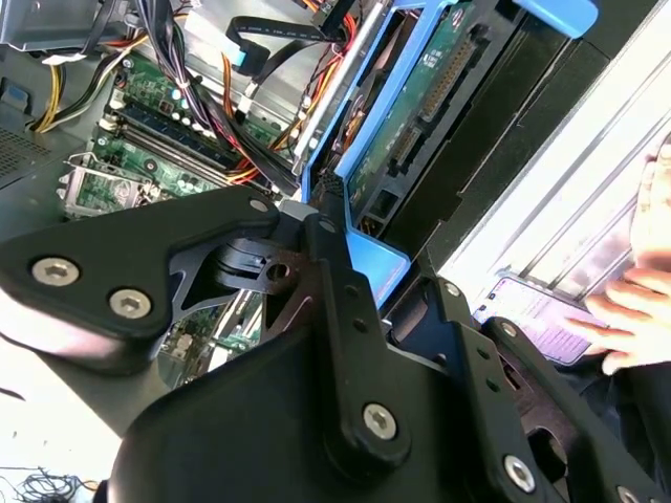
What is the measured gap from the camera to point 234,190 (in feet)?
0.360

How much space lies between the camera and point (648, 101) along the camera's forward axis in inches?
14.43

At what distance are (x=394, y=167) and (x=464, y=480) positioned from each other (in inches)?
3.93

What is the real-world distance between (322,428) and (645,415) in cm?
60.8

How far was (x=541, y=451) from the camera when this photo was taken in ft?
0.311

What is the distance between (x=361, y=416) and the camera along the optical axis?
6.2 cm

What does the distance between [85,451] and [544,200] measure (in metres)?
0.434

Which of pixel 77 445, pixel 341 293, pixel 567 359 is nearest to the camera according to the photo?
pixel 77 445

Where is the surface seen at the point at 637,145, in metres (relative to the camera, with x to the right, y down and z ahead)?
(0.285, -0.098, 0.385)

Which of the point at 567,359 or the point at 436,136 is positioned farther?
the point at 567,359

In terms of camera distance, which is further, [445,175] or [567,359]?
[567,359]

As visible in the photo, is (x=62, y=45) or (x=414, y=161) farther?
(x=62, y=45)

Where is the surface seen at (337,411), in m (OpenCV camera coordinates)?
(0.000, 0.024, 0.062)

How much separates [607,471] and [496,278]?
1.274 ft

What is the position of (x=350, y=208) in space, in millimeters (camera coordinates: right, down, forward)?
(6, -16, 156)

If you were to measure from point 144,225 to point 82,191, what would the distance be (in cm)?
34.4

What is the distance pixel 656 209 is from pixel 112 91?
0.495 metres

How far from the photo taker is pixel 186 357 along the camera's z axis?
438 millimetres

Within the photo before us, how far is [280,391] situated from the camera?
68mm

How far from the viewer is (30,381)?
6.3 cm

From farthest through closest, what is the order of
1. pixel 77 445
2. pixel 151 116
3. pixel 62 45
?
pixel 151 116, pixel 62 45, pixel 77 445

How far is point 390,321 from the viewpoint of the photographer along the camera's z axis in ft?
0.433

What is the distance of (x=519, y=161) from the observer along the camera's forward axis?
0.212m
